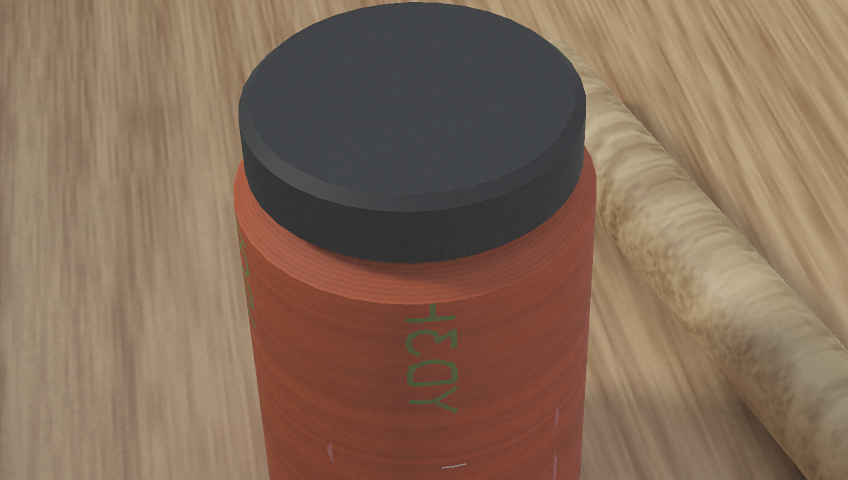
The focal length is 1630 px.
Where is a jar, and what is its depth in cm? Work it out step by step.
Location: (417, 248)
Opposite edges: (239, 241), (593, 241)
Size in the image = 593 - 239 = 354 px
Physical size ≈ 6.3 cm
Depth = focal length · physical size / size in the image = 1630 · 6.3 / 354 = 29.0 cm
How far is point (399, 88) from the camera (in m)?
0.285
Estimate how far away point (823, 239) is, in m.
0.419
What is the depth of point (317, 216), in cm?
26.9
